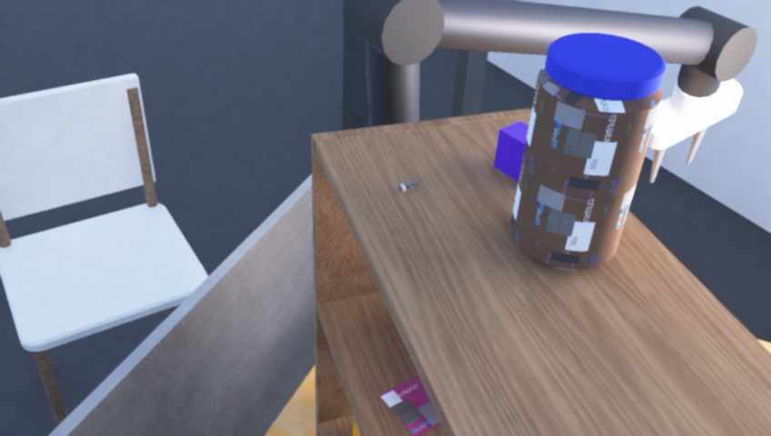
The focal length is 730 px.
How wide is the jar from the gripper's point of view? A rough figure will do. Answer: approximately 7 cm
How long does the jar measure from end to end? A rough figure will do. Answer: approximately 16 cm
